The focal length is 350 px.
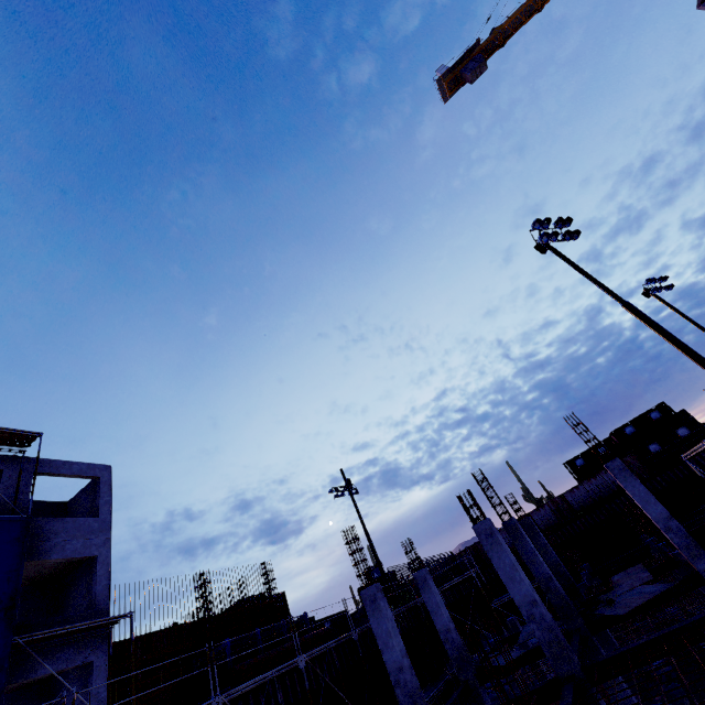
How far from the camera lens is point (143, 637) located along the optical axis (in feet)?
52.1

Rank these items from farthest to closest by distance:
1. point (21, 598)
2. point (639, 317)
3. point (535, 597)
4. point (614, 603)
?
point (21, 598), point (639, 317), point (614, 603), point (535, 597)

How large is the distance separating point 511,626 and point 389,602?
37.2ft

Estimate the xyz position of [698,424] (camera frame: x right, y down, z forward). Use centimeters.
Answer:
(3295, 686, 3353)

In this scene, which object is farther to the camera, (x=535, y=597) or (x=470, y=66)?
(x=470, y=66)

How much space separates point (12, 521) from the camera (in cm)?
1345

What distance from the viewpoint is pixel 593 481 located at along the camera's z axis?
3619 cm

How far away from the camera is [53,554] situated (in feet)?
49.9

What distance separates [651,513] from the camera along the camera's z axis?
1343cm

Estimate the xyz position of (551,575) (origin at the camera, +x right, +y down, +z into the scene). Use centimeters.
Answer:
(812, 911, 1439)

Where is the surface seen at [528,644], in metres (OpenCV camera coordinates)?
(10.72, 17.84, 21.50)

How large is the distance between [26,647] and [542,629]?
16514 mm

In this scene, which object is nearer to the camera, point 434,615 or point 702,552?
point 702,552

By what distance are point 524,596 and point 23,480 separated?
824 inches

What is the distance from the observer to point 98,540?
16891 millimetres

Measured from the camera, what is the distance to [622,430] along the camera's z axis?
38406mm

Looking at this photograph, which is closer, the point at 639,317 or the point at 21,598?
the point at 639,317

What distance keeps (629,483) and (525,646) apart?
1475 centimetres

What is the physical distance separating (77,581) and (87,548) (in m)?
2.58

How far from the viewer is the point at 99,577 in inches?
630

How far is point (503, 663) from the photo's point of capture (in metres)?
13.9

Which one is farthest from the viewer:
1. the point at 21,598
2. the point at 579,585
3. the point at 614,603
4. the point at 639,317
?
the point at 579,585

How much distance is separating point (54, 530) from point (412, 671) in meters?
16.1
